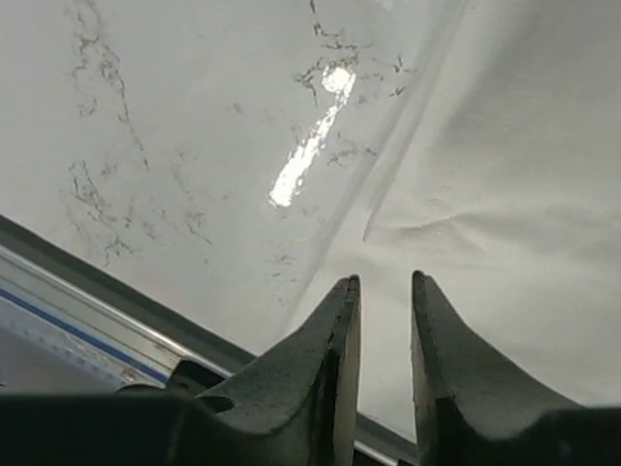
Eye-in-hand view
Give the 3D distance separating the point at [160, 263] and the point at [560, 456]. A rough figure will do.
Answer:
28 cm
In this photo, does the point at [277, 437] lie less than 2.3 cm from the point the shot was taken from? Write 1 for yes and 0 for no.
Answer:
0
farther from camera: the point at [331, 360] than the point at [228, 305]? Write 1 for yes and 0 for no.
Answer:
0
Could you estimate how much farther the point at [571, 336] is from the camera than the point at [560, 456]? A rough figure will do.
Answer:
18 cm
